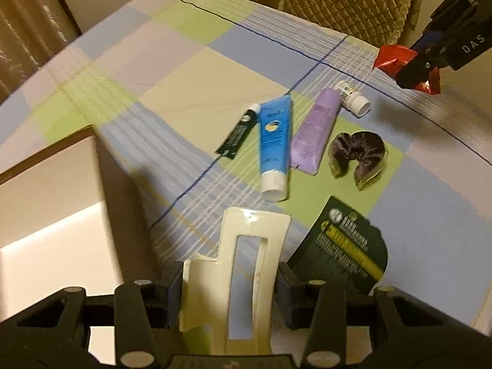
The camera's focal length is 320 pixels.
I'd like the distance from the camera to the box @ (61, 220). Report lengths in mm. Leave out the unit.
352
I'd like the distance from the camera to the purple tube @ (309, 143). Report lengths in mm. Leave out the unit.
345
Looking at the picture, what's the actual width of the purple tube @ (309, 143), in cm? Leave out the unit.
3.4
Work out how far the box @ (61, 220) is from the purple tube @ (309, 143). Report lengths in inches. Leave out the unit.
12.2
